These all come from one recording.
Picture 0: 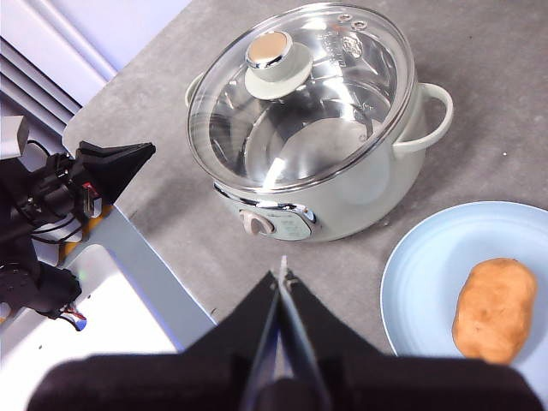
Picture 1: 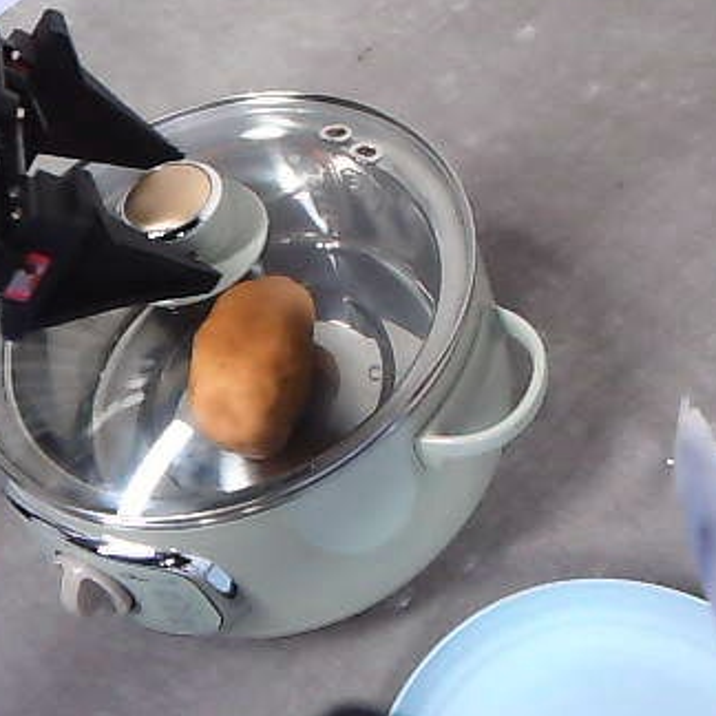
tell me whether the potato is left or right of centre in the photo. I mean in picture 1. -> left
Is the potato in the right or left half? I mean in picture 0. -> right
